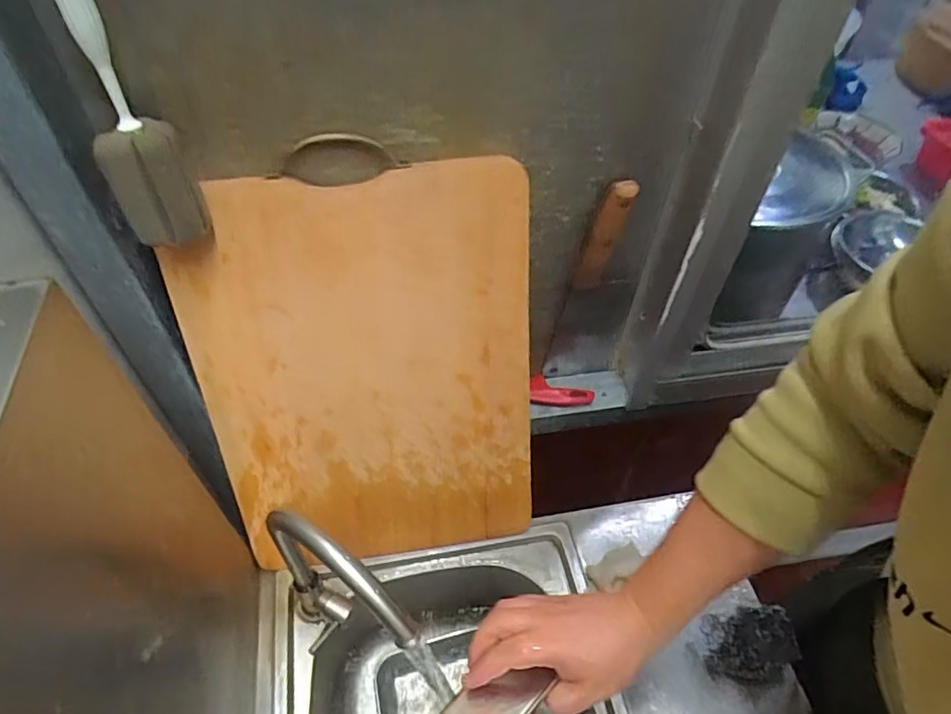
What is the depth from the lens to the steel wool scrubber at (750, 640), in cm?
60.6
